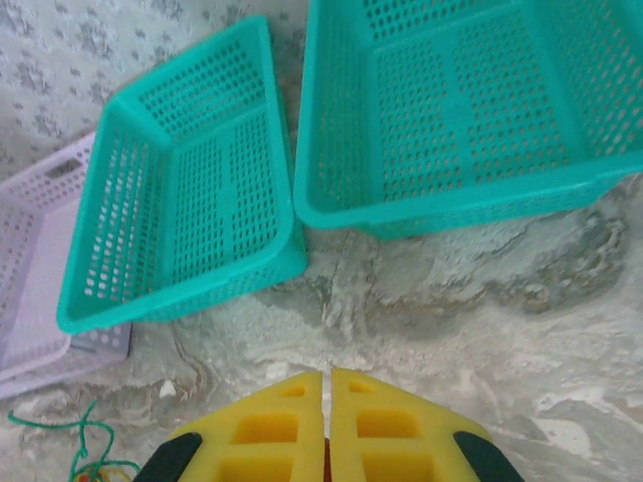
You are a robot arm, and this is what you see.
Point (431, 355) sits 320 mm from the camera.
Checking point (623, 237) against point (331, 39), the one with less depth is point (623, 237).
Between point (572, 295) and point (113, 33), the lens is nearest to point (572, 295).
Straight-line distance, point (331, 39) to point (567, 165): 273 mm.
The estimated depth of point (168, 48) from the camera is 517 mm.
